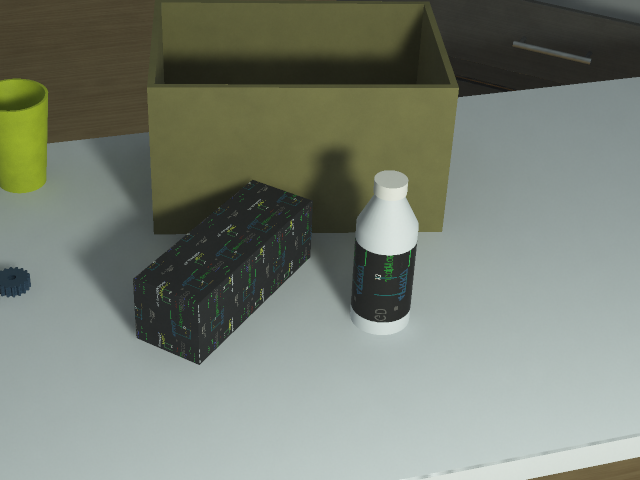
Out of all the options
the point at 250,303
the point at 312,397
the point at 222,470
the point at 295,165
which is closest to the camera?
the point at 222,470

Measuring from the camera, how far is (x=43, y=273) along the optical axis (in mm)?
1206

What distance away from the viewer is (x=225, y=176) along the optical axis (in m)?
1.233

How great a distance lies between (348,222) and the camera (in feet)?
4.187

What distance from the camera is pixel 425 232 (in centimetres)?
129.0

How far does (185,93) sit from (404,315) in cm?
29.7

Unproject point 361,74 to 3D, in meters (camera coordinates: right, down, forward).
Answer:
(0.047, -0.187, 1.395)

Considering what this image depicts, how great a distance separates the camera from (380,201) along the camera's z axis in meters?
1.084

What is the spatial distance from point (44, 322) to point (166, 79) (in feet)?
1.178

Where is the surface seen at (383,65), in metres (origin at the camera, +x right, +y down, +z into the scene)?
(0.072, -0.197, 1.390)

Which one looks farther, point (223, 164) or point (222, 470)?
point (223, 164)

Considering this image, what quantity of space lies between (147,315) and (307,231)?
0.196m

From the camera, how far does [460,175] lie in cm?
138.5

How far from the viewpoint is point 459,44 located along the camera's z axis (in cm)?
219.3

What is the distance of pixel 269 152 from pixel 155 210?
0.133m

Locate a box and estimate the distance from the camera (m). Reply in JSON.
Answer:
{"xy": [222, 271], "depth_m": 1.104}

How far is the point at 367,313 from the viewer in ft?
3.734

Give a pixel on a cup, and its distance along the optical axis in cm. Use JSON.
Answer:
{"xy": [23, 135], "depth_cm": 127.4}

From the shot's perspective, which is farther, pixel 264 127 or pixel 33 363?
pixel 264 127
